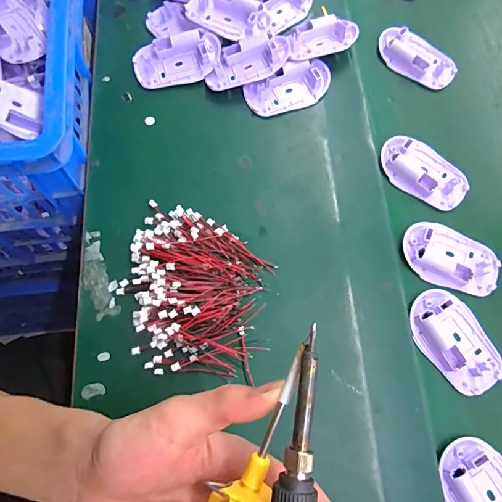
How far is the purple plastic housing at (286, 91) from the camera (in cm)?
44.4
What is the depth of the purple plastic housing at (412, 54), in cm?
47.4
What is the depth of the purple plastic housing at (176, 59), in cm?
44.8
